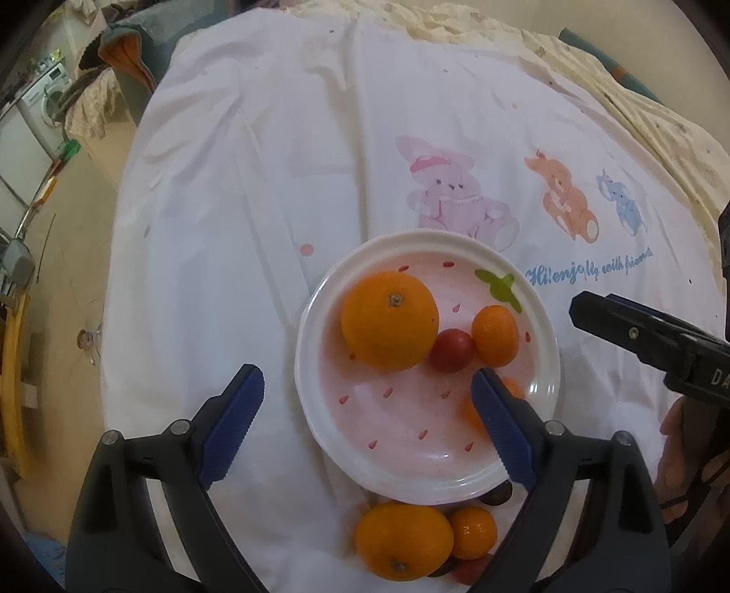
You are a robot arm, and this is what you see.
sensor-to-spot at (x=255, y=177) distance = 0.227 meters.
camera-to-red cherry tomato at (x=452, y=350) distance = 0.178 meters.
point-to-point distance the spot at (x=562, y=314)–the dark fruit at (x=497, y=494) = 0.165 meters.
estimated depth of the dark fruit at (x=497, y=494) = 0.149 meters.
the white plate at (x=315, y=411) depth = 0.156 meters.
